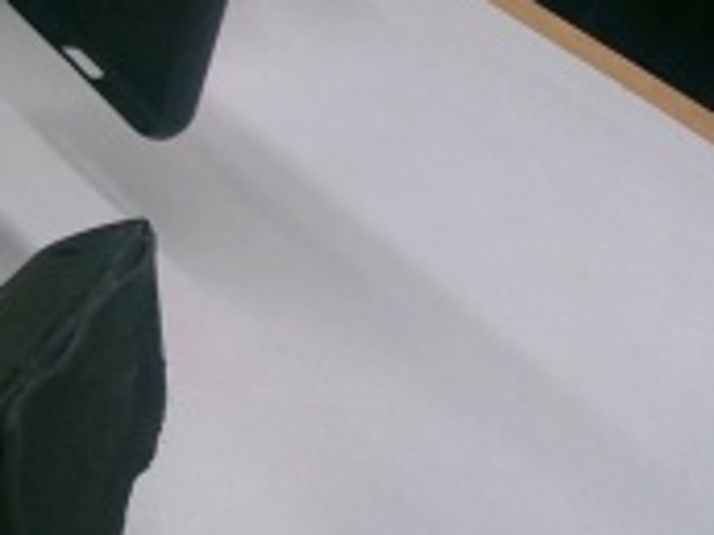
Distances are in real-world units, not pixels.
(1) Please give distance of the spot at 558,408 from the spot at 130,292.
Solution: Around 20.2 cm.
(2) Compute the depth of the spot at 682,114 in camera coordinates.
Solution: Around 53.5 cm.
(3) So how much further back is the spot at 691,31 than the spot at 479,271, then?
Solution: Around 147.6 cm.
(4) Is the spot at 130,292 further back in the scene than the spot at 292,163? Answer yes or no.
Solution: No.
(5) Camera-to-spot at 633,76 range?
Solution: Around 55.4 cm.
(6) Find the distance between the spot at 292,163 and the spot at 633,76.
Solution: Around 31.1 cm.
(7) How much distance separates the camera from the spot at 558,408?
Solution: Around 26.9 cm.
